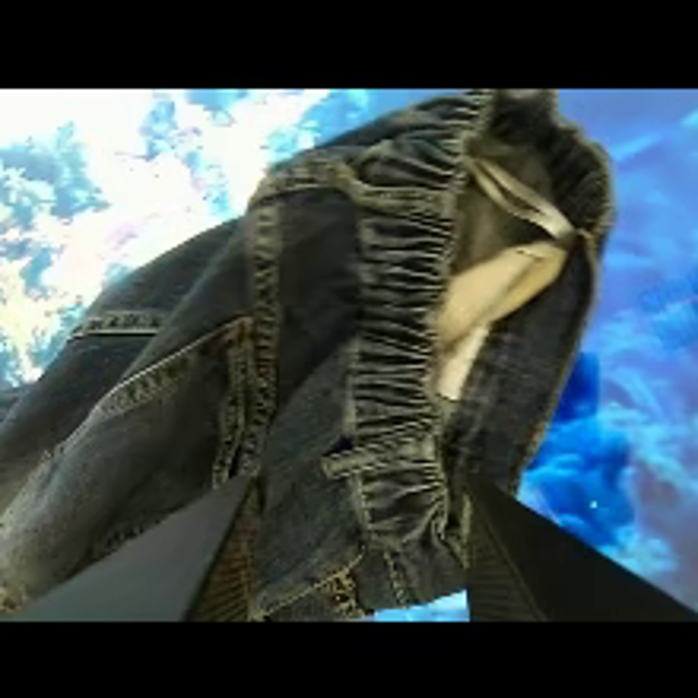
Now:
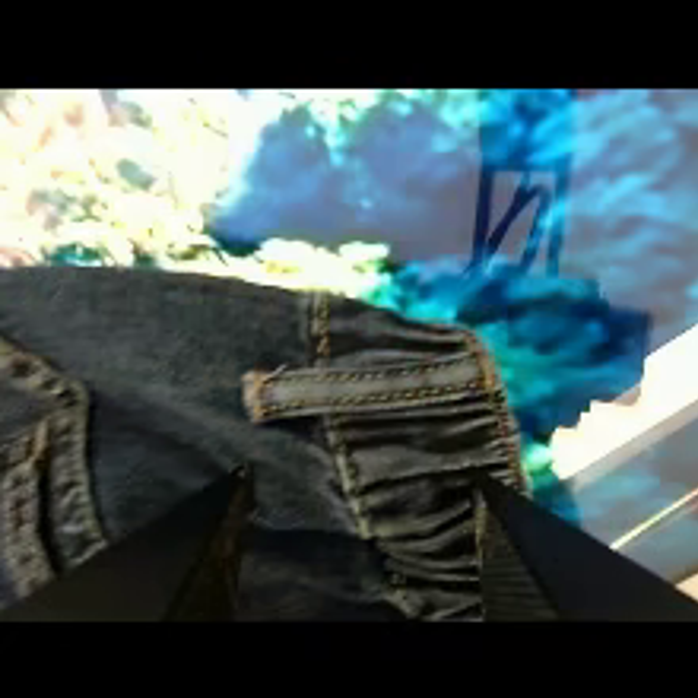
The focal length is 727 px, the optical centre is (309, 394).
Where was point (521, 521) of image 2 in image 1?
on the gripper
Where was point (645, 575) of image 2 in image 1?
on the gripper
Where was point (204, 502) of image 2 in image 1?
on the gripper
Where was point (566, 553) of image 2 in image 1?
on the gripper
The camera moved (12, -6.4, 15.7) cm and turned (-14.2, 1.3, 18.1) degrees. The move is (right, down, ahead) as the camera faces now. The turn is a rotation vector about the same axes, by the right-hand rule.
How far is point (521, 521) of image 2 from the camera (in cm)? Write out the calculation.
Match in image 1: it moves with the camera, so can't triangulate
Depth by eye ≈ 14.0 cm
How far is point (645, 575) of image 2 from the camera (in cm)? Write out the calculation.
Match in image 1: it moves with the camera, so can't triangulate
Depth by eye ≈ 11.6 cm
